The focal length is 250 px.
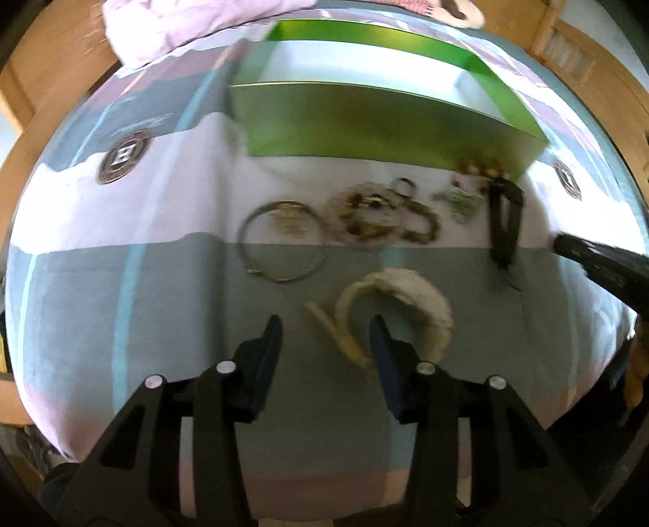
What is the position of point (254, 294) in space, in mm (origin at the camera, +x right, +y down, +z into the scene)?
(-45, 24, 154)

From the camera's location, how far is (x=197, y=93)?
0.781 feet

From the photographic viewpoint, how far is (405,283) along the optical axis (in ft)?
0.42

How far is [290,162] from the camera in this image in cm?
19.5

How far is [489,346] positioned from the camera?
14.6cm

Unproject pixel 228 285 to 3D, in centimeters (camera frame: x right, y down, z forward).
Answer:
(-6.3, 1.8, 15.5)

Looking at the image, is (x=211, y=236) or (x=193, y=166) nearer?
(x=211, y=236)

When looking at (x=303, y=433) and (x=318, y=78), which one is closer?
(x=303, y=433)

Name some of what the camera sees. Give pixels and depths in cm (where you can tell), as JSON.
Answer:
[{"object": "pink blanket", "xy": [182, 24]}, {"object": "thin metal bangle", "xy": [282, 246]}, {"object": "beaded bracelet", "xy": [385, 219]}, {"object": "black strap", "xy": [504, 222], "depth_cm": 17.1}, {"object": "green box", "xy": [365, 121], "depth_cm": 16.0}, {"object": "cream watch", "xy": [409, 312]}]

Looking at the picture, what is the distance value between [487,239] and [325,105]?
167mm

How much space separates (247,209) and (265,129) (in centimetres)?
6.3

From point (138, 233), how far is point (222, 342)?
4.66 inches

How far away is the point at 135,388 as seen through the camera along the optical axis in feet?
0.39

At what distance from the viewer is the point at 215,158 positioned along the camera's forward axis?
184mm

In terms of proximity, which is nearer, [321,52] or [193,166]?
[193,166]

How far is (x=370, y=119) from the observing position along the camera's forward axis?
0.518 ft

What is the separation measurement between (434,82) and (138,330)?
45.1 cm

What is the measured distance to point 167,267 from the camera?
15.6cm
